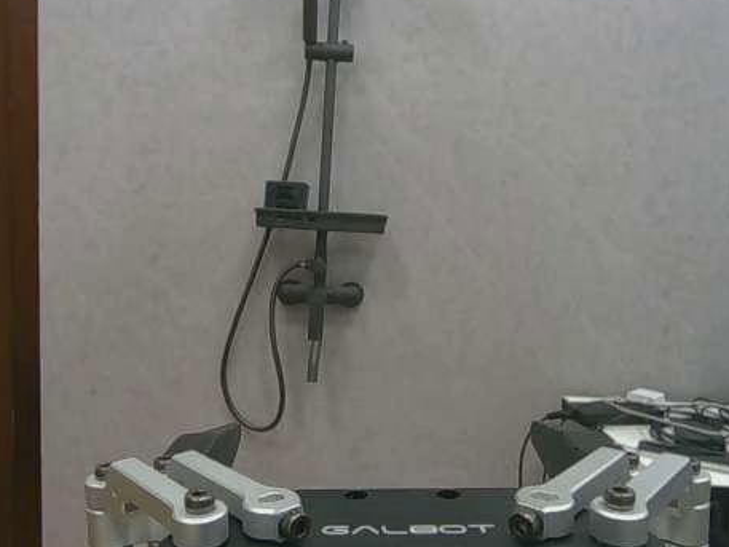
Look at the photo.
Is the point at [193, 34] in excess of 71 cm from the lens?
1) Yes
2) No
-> 1) Yes
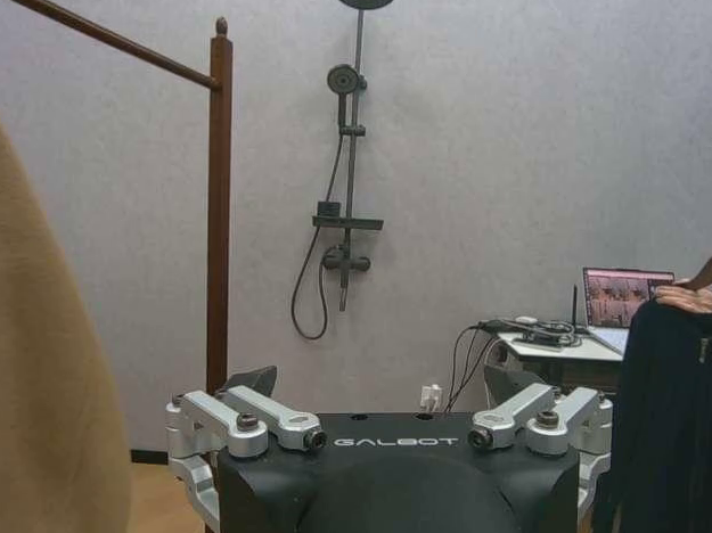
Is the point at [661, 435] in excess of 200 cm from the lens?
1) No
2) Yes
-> 1) No
